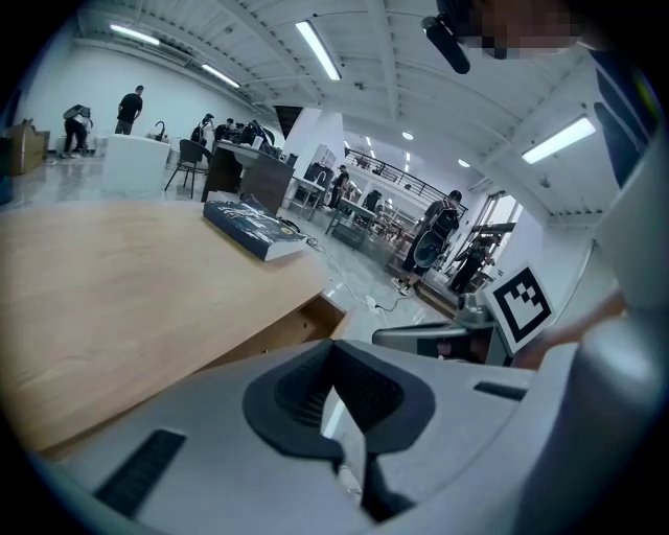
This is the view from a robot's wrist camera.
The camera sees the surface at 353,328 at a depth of 992mm.
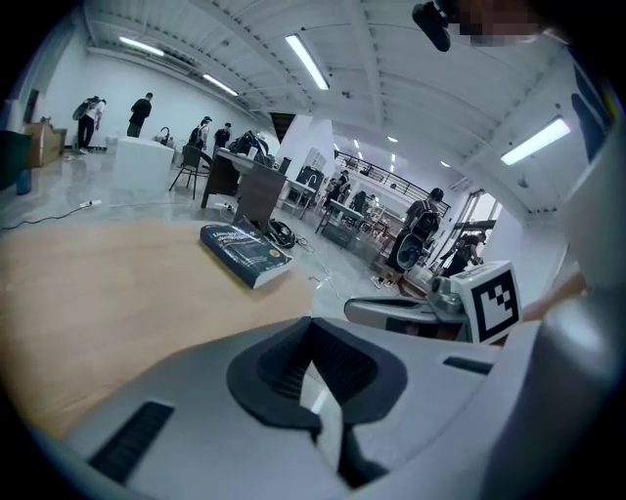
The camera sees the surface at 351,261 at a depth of 2550mm.
